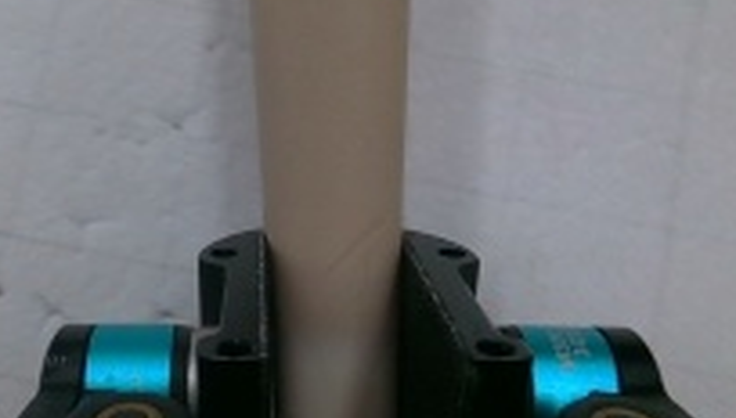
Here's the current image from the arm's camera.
In the real scene, point 117,239 and point 128,77 are separated by 2.4 centimeters, point to point.
When point 362,178 and point 647,149 are compared by distance to the camera, the closer is point 362,178.
Behind point 279,282, at a greater camera distance, sits point 128,77, by 2.7 centimeters.
Of point 117,239 and point 474,344, the one with the larger depth is point 117,239.
Looking through the camera, point 427,73 is about 12.1 centimeters away.
